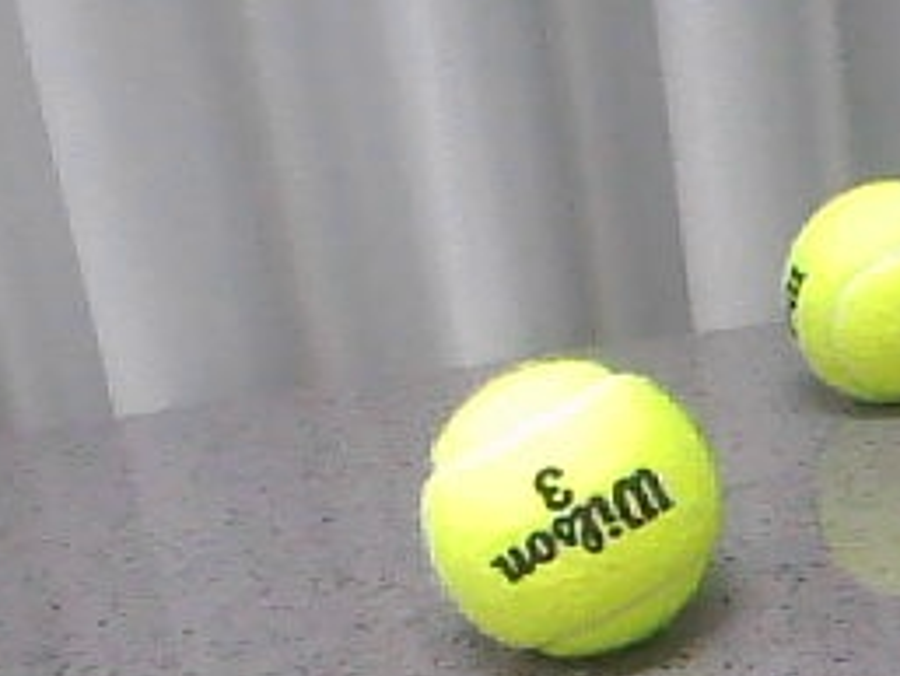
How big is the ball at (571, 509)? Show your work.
Actual size ≈ 6.6 cm
Endpoints: (421, 509), (719, 509)
Size in the image = 719 - 421 = 298 px
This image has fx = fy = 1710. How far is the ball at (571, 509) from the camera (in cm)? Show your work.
Distance = focal length × actual size / size in the image = 1710 × 6.6 / 298 = 37.9 cm
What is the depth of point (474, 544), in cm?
37.2
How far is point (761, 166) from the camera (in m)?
0.657
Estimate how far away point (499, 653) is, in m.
0.408
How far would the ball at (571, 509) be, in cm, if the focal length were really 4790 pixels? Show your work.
Distance = focal length × actual size / size in the image = 4790 × 6.6 / 298 = 106.1 cm
